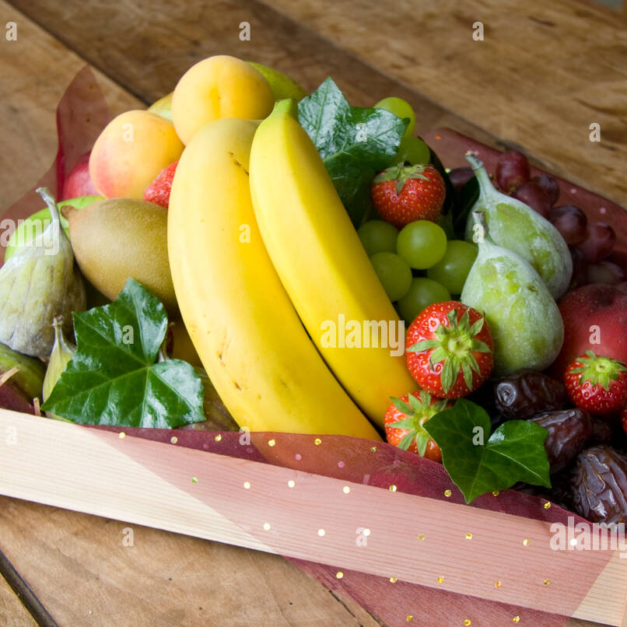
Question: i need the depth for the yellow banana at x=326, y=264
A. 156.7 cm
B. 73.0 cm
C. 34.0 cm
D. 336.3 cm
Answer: B. 73.0 cm

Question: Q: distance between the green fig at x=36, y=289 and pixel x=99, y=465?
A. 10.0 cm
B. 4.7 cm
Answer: A. 10.0 cm

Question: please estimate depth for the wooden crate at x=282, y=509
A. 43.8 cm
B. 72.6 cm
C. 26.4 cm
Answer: B. 72.6 cm

